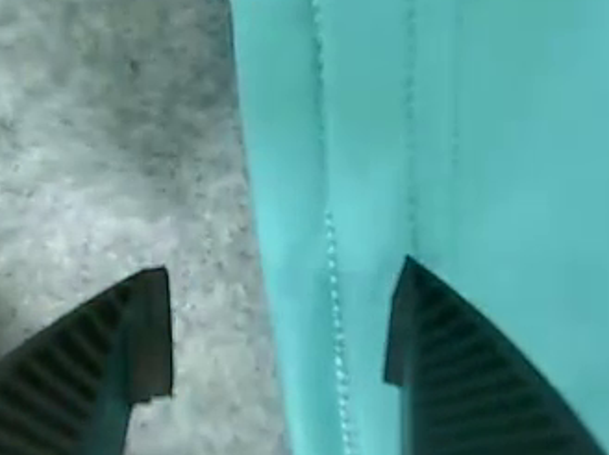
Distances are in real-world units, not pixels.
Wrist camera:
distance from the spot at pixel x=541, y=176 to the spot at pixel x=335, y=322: 4.1 centimeters
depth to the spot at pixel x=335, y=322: 14.3 centimeters
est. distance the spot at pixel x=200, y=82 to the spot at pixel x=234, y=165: 1.5 centimeters
